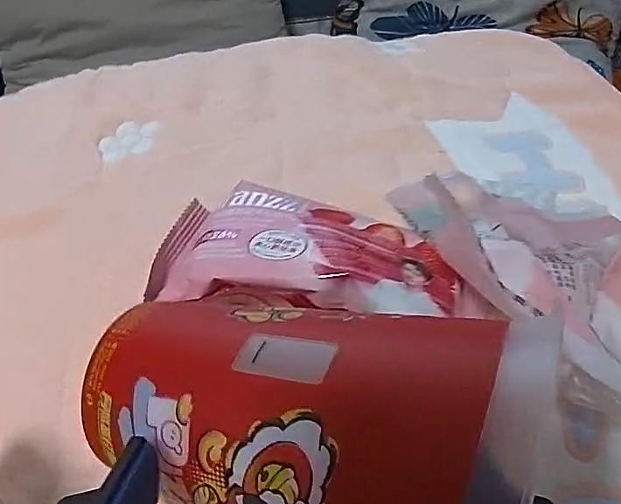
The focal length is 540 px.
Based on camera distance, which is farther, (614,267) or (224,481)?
(614,267)

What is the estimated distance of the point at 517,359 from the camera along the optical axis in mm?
86

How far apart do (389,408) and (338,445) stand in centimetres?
1.1

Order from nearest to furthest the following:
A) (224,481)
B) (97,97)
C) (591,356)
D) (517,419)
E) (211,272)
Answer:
(517,419), (224,481), (591,356), (211,272), (97,97)

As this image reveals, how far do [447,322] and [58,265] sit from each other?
19.8 centimetres

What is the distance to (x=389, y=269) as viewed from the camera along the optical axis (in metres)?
0.180

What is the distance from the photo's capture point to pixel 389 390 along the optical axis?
0.306 feet

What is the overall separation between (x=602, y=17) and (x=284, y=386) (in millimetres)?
1151

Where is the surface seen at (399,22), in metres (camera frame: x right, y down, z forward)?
(0.167, -0.437, 0.944)

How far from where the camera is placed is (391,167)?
280mm

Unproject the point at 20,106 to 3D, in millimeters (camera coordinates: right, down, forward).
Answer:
(-225, -120, 369)

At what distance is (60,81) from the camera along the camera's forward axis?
0.390 meters

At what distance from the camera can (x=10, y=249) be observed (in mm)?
248

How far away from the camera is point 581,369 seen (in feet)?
0.451

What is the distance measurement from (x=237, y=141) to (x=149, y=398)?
0.683ft

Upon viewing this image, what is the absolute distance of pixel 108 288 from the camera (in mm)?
225

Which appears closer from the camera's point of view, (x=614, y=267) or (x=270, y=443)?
(x=270, y=443)
